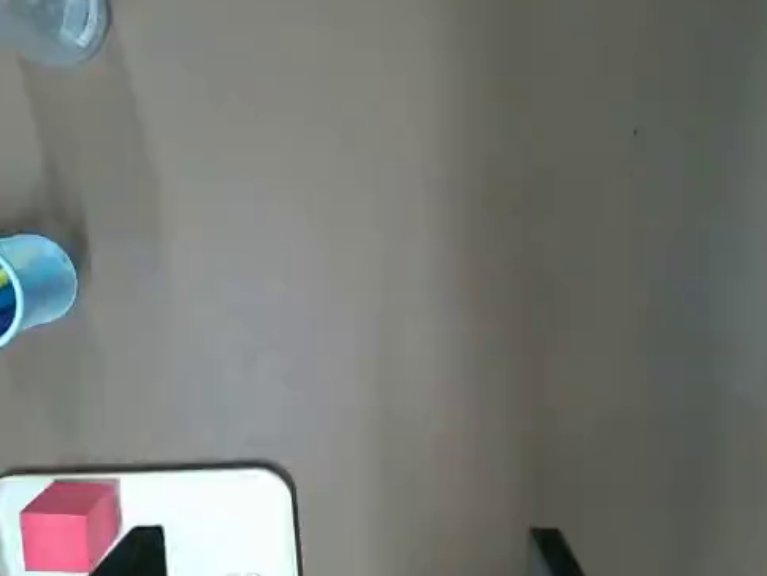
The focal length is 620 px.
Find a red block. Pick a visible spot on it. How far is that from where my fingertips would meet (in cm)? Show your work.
Where the fingertips would meet: at (350, 538), depth ≈ 15.6 cm
Red block: at (72, 521), depth ≈ 55.0 cm
Forward = object depth − fingertip depth = 55.0 − 15.6 = 39.4 cm
Right of the fingertips ≈ -27.2 cm
Down from the fingertips ≈ 11.4 cm
Straight-line distance = √(forward² + right² + down²) = √(39.4² + (-27.2)² + 11.4²) = 49.2 cm
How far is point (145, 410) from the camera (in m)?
0.590
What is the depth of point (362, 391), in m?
0.586
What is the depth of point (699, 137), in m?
0.536
